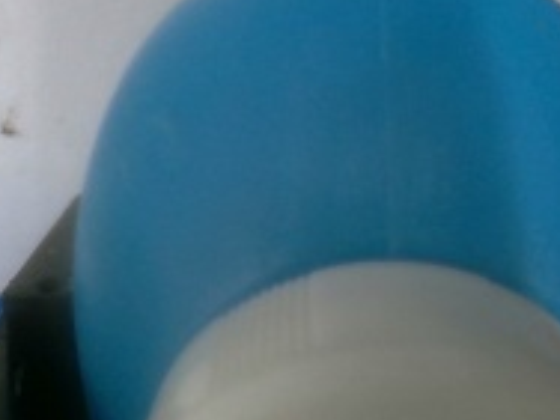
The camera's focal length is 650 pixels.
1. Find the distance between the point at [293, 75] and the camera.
Approximately 3.2 in
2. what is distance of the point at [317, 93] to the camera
Approximately 3.2 in
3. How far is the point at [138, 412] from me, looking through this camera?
Approximately 3.4 in
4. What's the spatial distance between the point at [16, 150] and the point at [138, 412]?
Approximately 9.2 in
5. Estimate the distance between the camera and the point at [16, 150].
Approximately 11.3 in
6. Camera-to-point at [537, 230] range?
Approximately 3.2 in
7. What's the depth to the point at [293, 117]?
Approximately 3.2 in
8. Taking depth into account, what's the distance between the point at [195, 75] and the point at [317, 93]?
Approximately 0.7 in
